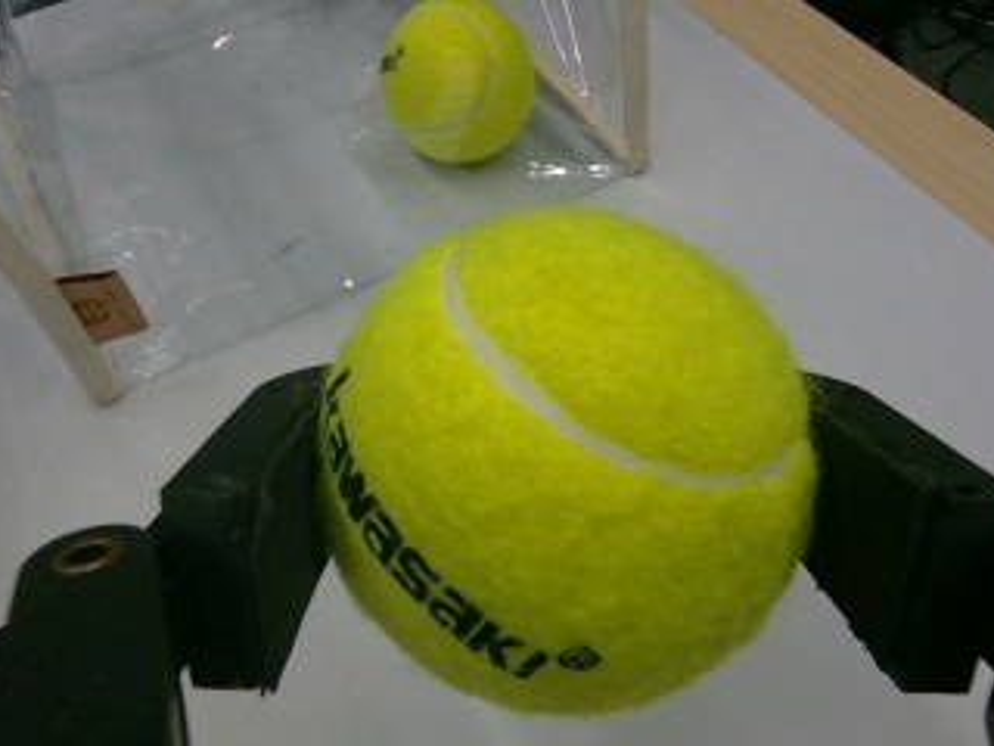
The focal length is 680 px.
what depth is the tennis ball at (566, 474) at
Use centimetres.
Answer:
about 6.7 centimetres
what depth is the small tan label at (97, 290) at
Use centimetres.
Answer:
about 20.8 centimetres
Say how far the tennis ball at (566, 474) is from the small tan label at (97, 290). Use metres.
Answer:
about 0.195 metres
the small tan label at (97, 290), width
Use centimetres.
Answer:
about 1.9 centimetres
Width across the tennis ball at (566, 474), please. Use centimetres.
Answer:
about 5.9 centimetres
